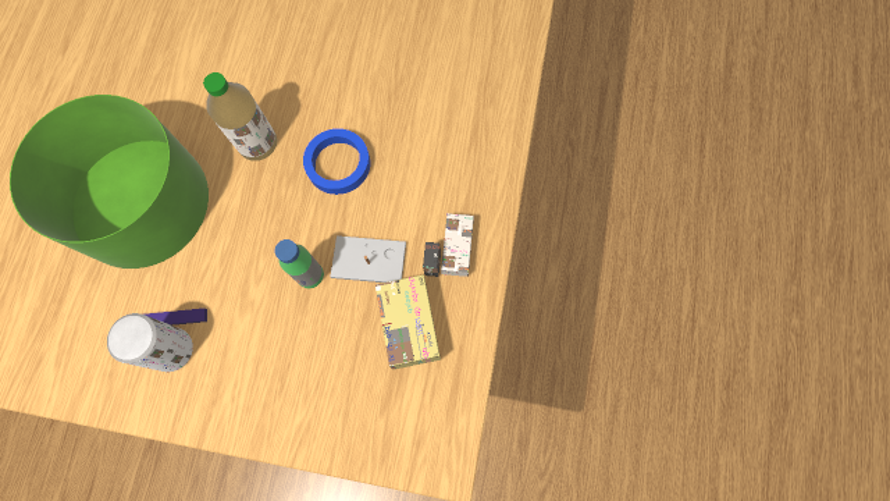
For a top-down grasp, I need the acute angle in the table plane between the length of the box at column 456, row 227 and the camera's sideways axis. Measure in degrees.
about 84°
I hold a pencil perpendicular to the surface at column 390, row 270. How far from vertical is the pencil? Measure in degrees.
about 0°
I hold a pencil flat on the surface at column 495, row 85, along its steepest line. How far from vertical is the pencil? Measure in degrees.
about 90°
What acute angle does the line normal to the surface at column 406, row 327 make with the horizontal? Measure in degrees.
about 90°
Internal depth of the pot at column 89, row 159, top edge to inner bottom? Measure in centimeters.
about 14.0 cm
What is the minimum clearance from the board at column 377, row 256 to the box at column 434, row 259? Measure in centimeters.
about 3.4 cm
